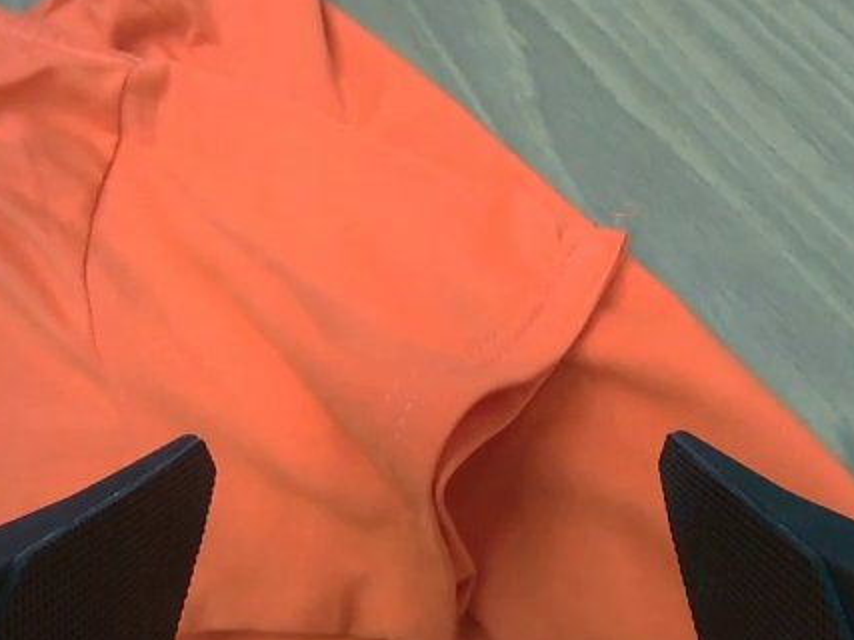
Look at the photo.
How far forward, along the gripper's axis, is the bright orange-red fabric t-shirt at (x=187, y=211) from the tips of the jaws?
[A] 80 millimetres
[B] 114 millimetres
B
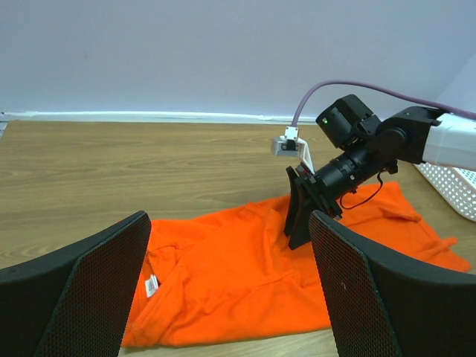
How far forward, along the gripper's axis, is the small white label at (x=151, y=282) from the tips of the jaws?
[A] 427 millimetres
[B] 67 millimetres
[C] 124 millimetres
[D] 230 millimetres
B
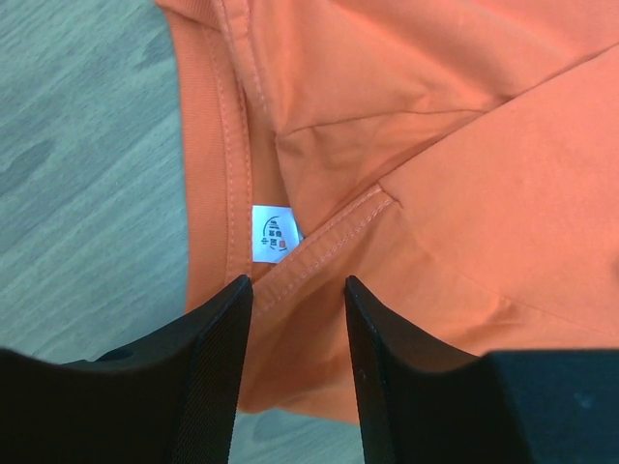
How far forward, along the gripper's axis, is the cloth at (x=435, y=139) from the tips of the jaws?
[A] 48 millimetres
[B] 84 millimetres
A
